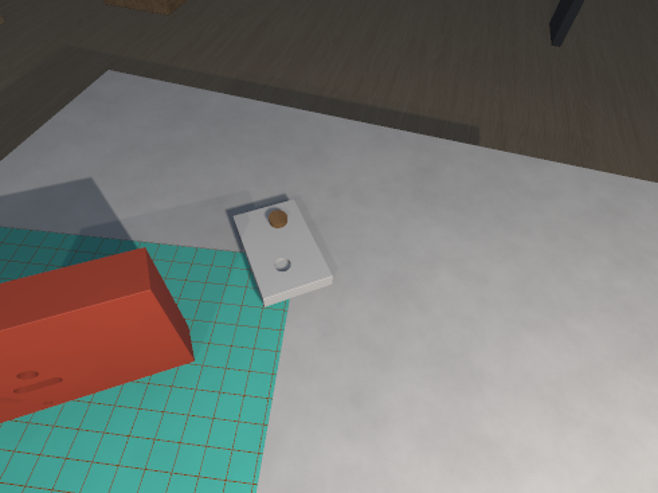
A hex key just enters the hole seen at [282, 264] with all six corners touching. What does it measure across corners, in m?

0.019

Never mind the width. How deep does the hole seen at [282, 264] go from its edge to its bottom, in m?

0.006

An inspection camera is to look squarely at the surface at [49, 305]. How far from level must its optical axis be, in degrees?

90

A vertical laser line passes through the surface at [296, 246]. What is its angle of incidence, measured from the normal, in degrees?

0

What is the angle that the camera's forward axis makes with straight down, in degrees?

37

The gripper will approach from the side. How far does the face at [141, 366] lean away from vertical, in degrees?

0

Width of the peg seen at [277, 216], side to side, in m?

0.022

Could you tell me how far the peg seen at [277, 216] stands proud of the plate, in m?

0.008

